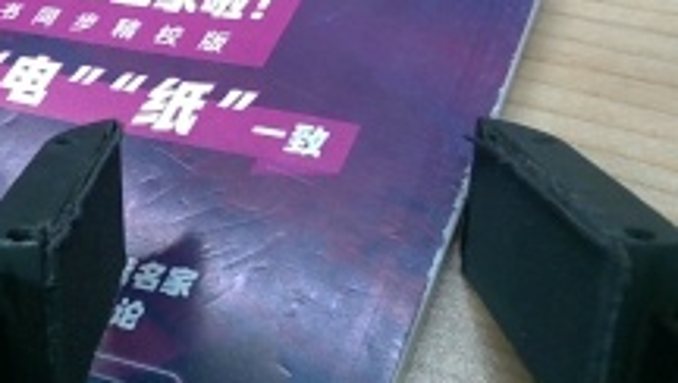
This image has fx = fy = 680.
What's the range from the camera to the spot at (x=236, y=246) (centimeters)? No need to be exact. Reply in plain English.
In this image, the depth of the spot at (x=236, y=246) is roughly 11 cm.
Estimate the camera's range to the spot at (x=4, y=108). Report lengths in centimeters. No need to be exact. Reply in plain English.
The camera is separated from the spot at (x=4, y=108) by 12 cm.
Work out which of the spot at (x=381, y=350) and the spot at (x=230, y=73) is closer to the camera. Reply in plain English.
Depth-wise, of the spot at (x=381, y=350) and the spot at (x=230, y=73), the nearer is the spot at (x=381, y=350).
Let me know whether the spot at (x=20, y=136) is farther from the camera than 20 cm.
no
Depth reading at the spot at (x=466, y=29) (centimeters)? No need to be exact. Reply in plain English.
By my estimate, the spot at (x=466, y=29) is 12 cm from the camera.
